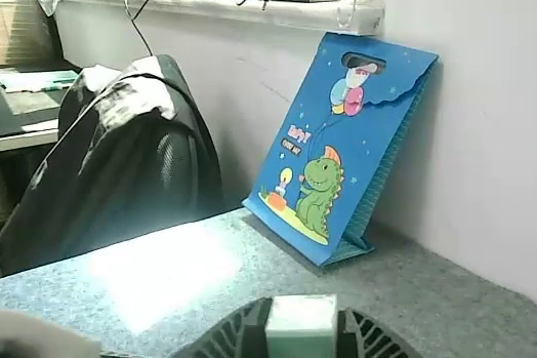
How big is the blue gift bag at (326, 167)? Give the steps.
True size ≈ 26.5 cm
Endpoints: (298, 251), (371, 39)
Size in the image = √((371 − 298)² + (251 − 39)²) = 224 px
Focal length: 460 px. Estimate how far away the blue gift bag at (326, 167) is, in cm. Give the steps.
Distance = focal length × true size / size in the image = 460 × 26.5 / 224 = 54.4 cm
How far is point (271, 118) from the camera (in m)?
0.785
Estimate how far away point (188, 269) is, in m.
0.533
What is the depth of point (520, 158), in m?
0.457
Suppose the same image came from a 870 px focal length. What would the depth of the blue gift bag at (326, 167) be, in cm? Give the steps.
Distance = focal length × true size / size in the image = 870 × 26.5 / 224 = 102.9 cm
